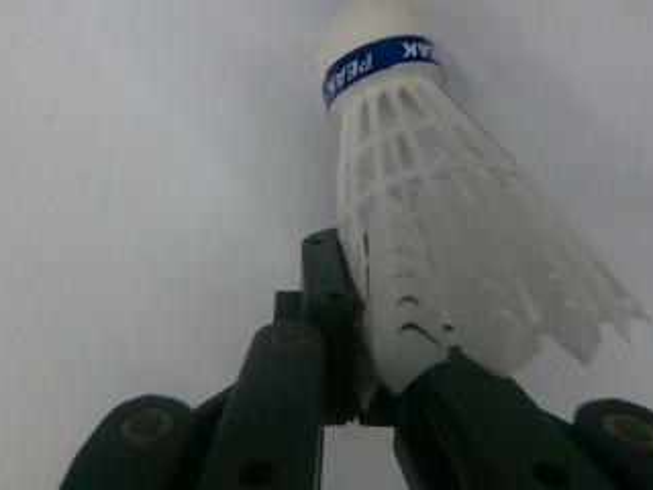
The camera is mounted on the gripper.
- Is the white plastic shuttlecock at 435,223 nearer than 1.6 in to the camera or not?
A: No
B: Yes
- A
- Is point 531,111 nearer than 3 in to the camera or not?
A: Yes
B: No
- B
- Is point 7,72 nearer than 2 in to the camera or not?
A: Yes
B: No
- B
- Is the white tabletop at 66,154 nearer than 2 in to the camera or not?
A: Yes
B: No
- B
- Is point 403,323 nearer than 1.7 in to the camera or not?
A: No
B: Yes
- A
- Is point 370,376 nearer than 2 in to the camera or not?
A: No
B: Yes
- A
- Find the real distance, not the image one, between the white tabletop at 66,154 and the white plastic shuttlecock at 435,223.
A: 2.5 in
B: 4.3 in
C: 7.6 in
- B
